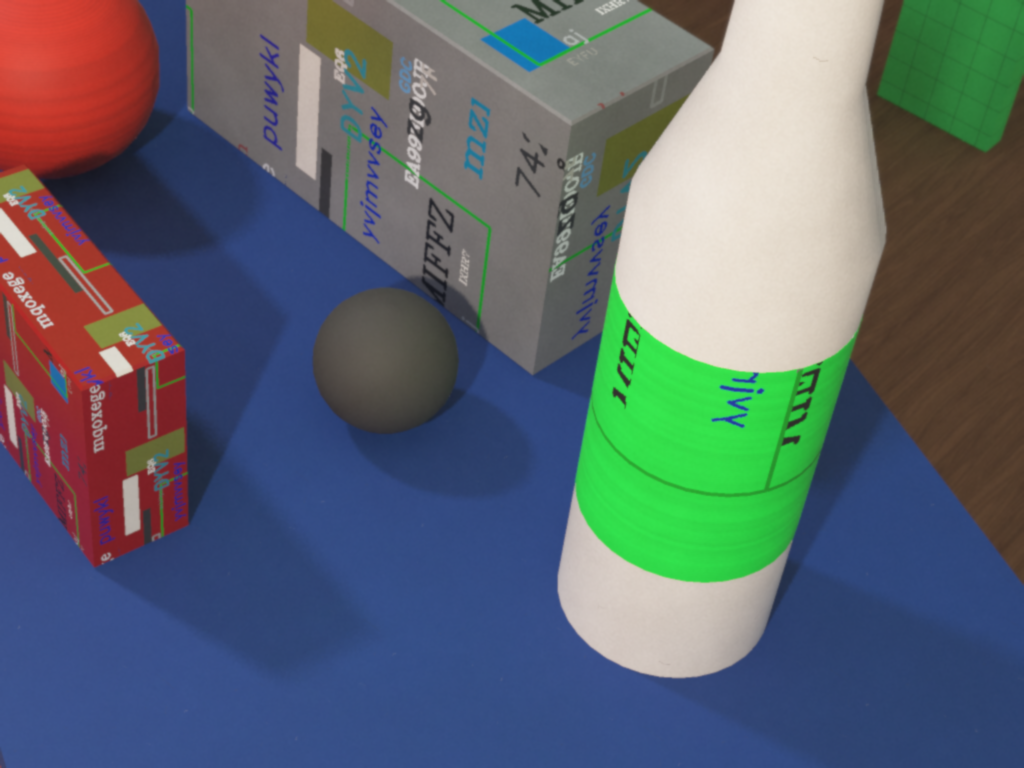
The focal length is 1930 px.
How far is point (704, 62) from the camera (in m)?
0.566
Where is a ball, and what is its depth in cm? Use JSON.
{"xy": [385, 360], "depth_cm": 54.5}
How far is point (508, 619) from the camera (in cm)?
53.0
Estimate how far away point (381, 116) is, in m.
0.595
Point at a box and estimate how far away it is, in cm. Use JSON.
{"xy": [86, 381], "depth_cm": 48.1}
